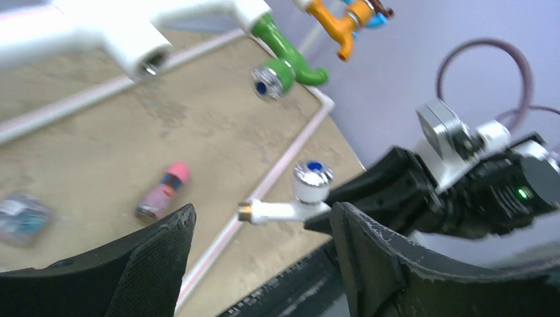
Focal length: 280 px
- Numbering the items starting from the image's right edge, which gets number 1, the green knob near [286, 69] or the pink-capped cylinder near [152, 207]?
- the green knob
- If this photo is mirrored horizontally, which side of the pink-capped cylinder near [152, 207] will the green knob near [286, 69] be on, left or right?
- left
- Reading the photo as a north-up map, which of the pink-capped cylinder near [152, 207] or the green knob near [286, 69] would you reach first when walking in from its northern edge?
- the green knob
